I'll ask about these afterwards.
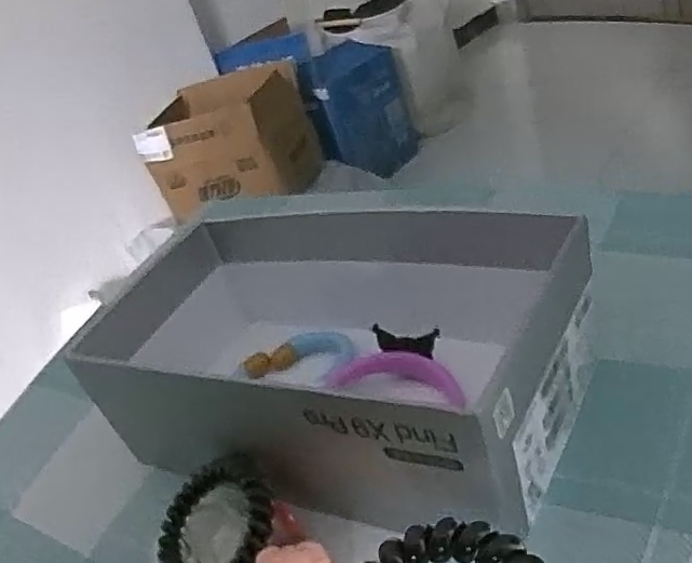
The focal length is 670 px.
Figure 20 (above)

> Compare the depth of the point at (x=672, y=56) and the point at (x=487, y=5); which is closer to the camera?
point at (x=672, y=56)
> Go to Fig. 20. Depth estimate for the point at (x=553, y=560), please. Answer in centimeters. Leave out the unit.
17.4
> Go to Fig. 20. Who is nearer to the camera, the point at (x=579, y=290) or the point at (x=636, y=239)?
point at (x=579, y=290)
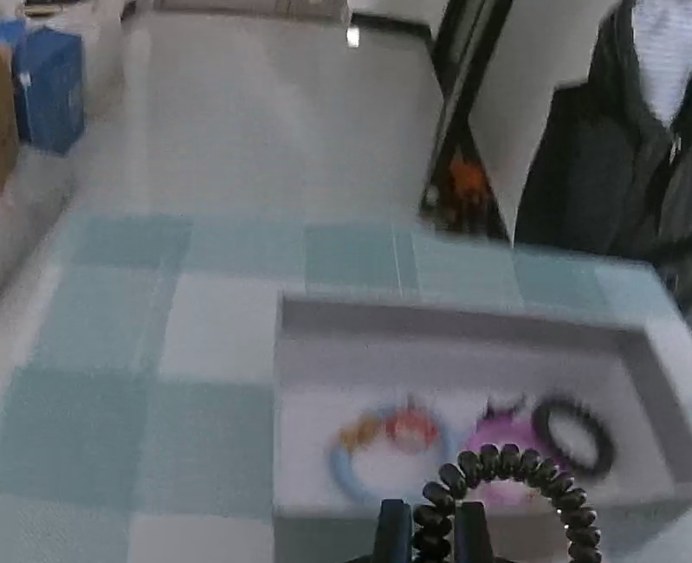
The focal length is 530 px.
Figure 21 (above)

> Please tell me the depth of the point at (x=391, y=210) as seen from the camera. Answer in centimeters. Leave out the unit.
115.2
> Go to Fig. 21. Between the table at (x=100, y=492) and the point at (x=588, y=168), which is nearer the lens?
table at (x=100, y=492)
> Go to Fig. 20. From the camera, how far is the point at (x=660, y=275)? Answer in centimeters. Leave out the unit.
27.1
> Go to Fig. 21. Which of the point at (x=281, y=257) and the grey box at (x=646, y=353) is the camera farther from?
point at (x=281, y=257)
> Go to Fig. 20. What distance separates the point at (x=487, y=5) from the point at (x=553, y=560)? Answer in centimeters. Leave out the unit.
251.4
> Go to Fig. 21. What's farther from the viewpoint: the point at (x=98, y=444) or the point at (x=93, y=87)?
point at (x=93, y=87)
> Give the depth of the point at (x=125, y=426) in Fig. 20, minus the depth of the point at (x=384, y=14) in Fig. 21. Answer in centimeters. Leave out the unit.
-190.6
